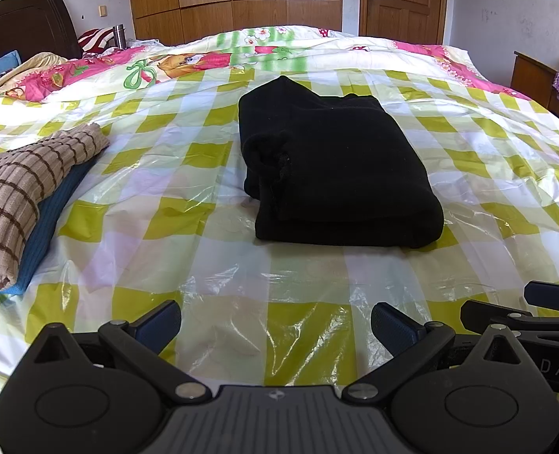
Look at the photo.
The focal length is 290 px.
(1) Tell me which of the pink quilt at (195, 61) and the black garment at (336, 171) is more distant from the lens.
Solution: The pink quilt
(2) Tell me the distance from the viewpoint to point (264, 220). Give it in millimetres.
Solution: Approximately 217 millimeters
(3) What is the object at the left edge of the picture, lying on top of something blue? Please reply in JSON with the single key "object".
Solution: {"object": "beige and brown patterned fabric item"}
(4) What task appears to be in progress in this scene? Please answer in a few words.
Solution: Folding or handling clothing.
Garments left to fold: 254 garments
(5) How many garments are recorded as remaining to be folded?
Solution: There are 254 garments remaining to be folded.
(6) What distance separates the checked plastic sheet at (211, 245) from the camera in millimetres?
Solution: Approximately 220 millimeters
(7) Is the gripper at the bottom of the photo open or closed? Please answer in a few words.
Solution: The gripper is open.
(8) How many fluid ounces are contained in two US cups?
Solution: Two US cups contain 16 US fluid ounces.
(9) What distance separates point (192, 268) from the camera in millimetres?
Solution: Approximately 201 millimeters
